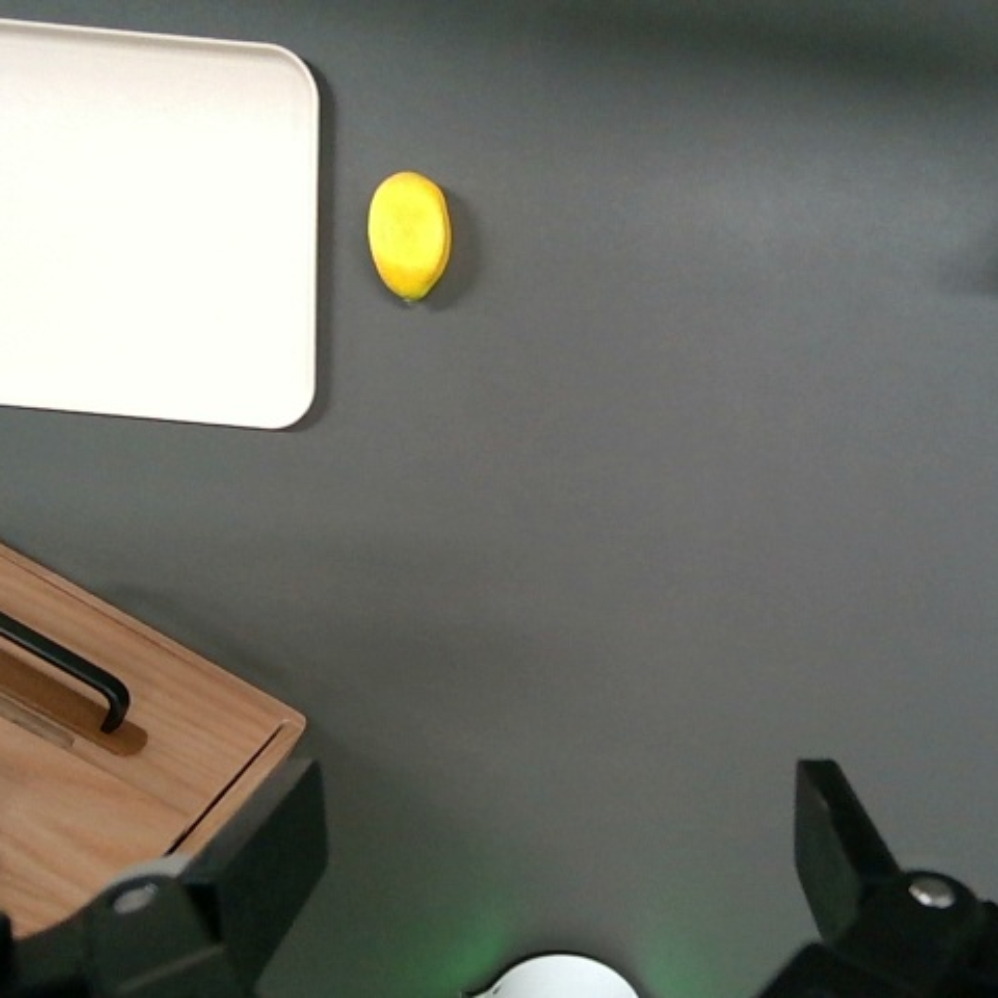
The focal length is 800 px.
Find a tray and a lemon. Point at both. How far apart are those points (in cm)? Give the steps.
Tray: at (123, 175), depth ≈ 57.7 cm
Lemon: at (410, 213), depth ≈ 54.5 cm
Difference across the image ≈ 22.1 cm
Depth difference = 57.7 − 54.5 = 3.2 cm
Straight-line distance = √(difference across the image² + depth difference²) = √(22.1² + 3.2²) = 22.3 cm
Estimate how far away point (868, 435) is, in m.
0.615
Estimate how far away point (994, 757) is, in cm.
67.3
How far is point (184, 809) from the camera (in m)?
0.507
